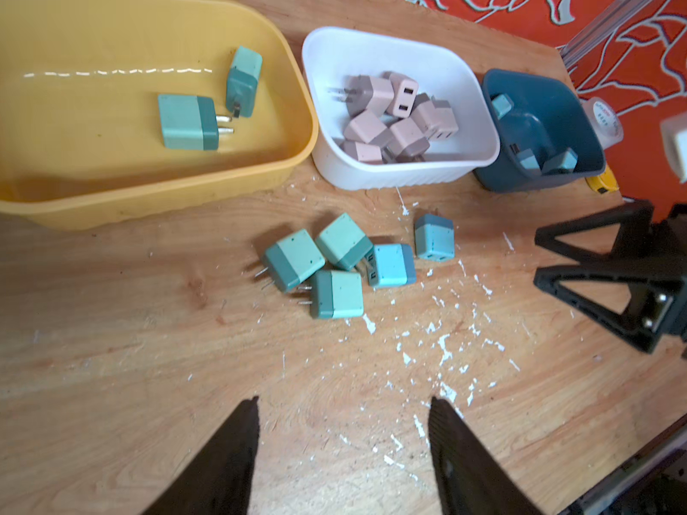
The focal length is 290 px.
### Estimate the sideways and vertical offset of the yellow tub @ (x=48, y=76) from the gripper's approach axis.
left: 24.9 centimeters, up: 10.0 centimeters

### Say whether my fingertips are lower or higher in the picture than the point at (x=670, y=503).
higher

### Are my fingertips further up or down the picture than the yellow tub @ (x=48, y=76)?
down

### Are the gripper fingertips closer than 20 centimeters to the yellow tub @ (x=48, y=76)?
no

